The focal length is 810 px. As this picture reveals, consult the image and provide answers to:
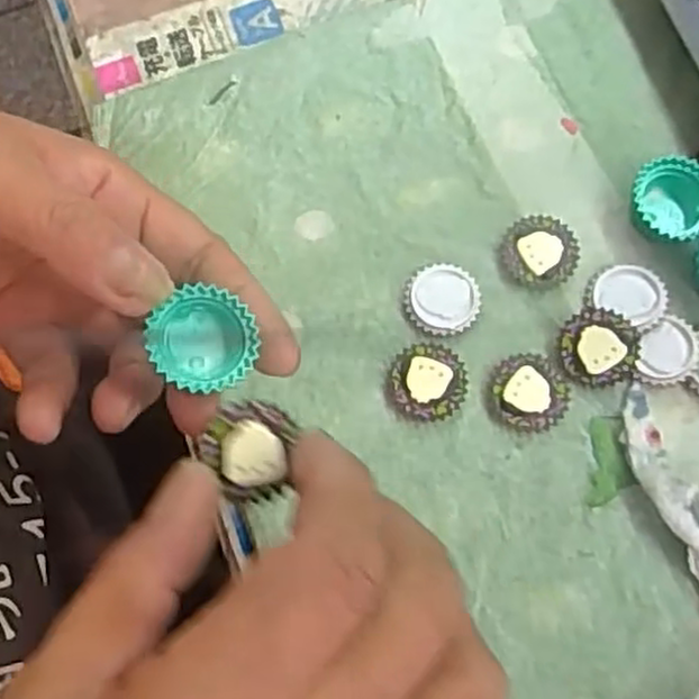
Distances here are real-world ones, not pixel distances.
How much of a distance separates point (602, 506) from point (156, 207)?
185 millimetres

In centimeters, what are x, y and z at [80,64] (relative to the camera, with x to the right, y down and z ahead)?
(-11.4, -12.1, 33.9)

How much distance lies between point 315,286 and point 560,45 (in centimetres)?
14.6

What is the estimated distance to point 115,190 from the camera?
254 mm

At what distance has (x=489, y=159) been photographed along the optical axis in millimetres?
323

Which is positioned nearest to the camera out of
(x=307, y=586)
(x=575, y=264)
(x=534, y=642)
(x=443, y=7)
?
(x=307, y=586)

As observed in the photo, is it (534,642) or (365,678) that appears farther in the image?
(534,642)

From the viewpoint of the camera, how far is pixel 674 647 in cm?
27.6

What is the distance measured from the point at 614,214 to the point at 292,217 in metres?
0.126

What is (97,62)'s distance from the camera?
0.336 metres

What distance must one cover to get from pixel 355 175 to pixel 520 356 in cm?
9.6

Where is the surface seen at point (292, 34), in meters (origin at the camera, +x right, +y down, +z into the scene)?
(-0.024, -0.131, 0.332)

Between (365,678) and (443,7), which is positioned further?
(443,7)

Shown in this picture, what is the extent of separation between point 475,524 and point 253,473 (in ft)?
0.337

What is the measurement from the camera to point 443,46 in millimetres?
336

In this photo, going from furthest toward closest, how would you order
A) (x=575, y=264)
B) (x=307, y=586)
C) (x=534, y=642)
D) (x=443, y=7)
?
(x=443, y=7) → (x=575, y=264) → (x=534, y=642) → (x=307, y=586)

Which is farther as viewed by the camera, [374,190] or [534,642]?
[374,190]

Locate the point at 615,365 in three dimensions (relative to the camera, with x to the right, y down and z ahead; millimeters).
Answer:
(95, 6, 294)

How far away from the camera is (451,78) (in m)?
0.332

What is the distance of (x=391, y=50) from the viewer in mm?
335

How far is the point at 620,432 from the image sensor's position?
0.968 ft

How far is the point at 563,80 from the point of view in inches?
13.07

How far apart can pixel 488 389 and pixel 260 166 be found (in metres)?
0.125
